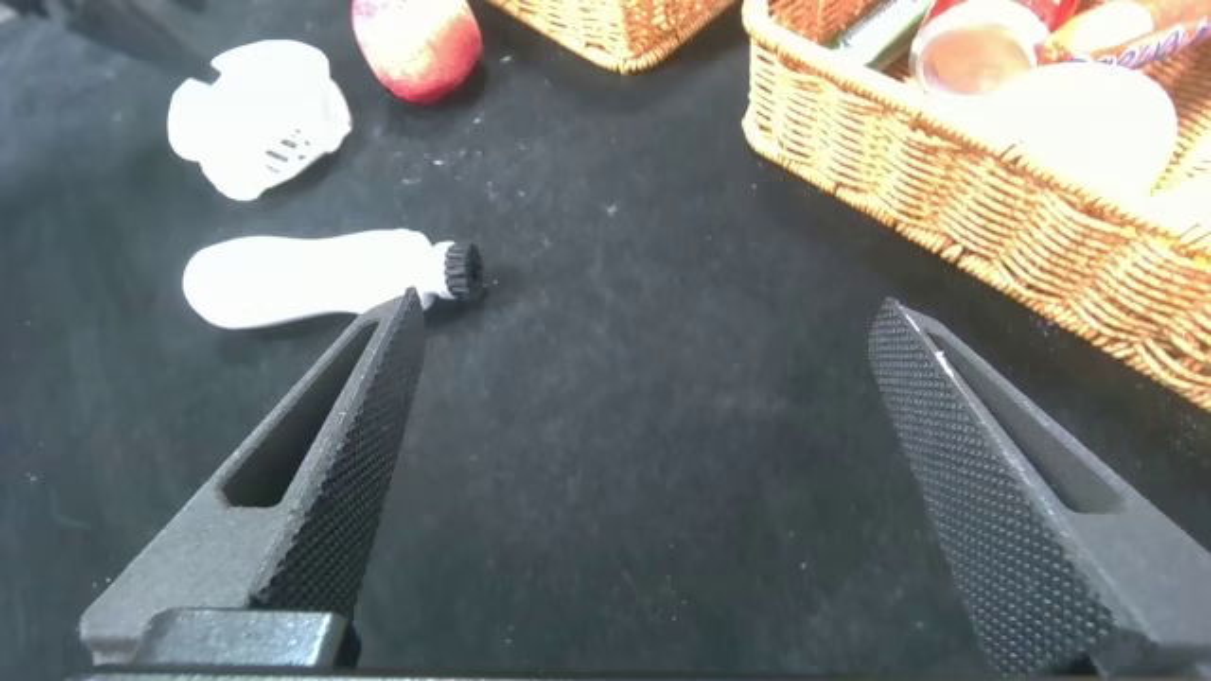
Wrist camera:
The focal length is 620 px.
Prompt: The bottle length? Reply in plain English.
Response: About 5.9 in, I think.

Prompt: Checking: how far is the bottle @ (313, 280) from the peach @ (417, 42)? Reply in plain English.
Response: Estimated: 6.0 in.

